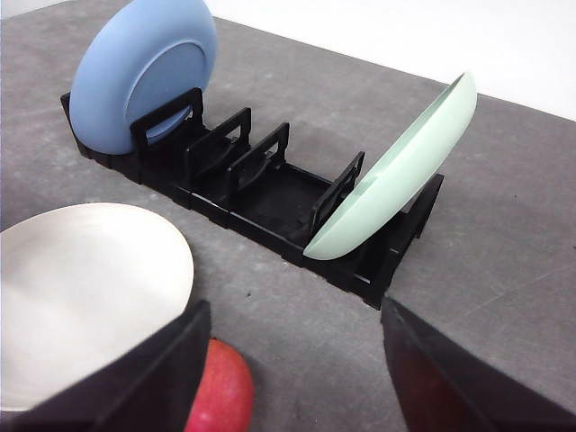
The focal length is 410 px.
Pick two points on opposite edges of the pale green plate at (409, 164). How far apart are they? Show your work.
Real size ≈ 16.3 cm
Opposite edges: (323, 259), (475, 89)
Size in pixels = √((475 - 323)² + (259 - 89)²) = 228 px
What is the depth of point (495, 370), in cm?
8.4
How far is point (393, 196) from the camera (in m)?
0.269
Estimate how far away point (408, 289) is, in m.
0.386
